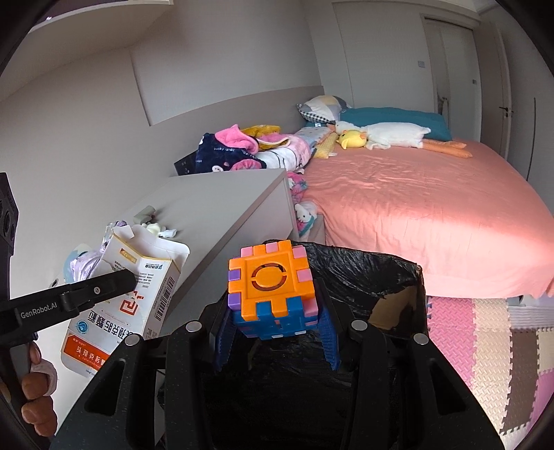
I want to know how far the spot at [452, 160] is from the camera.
About 97.4 centimetres
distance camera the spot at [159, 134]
About 64.3 centimetres
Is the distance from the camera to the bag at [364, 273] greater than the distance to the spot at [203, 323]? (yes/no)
Yes
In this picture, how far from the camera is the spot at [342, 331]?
About 7.2 centimetres
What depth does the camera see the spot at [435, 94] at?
About 172.5 centimetres
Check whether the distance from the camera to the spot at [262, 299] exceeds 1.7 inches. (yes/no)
Yes
